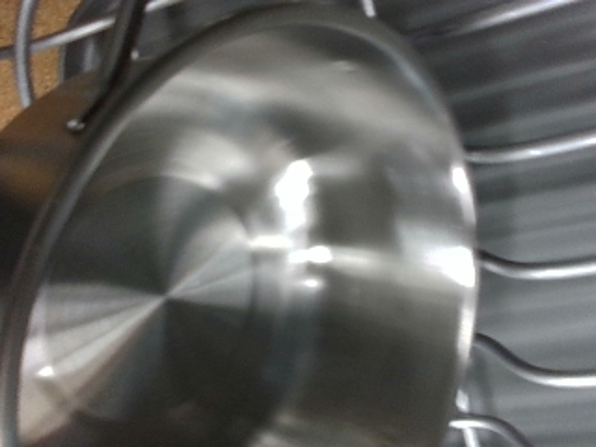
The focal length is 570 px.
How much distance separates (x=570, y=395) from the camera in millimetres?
201

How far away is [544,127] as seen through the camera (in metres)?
0.174

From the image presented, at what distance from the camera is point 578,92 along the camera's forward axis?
16.9 centimetres

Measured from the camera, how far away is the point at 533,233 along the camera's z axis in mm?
186

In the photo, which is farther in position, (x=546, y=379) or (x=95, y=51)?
(x=95, y=51)

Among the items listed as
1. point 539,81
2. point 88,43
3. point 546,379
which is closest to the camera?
point 546,379

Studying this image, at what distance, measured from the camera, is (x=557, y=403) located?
0.203 metres

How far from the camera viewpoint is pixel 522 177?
0.594 feet

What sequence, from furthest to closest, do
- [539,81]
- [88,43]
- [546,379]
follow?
1. [88,43]
2. [539,81]
3. [546,379]

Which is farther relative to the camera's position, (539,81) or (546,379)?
(539,81)

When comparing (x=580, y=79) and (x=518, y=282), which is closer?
(x=580, y=79)

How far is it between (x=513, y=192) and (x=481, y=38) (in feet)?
0.161

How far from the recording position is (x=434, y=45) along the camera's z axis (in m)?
0.173

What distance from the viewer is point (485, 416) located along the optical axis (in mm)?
184

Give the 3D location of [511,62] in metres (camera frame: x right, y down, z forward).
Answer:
(0.060, -0.048, 0.170)

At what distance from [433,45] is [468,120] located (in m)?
0.025

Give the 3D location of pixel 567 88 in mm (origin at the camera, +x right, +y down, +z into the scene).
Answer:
(76, -40, 169)

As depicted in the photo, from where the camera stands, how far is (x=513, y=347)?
200 mm

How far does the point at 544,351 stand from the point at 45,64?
0.254m

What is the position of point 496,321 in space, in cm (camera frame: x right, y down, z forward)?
(6.6, 3.4, 19.9)

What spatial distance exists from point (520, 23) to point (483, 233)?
66mm
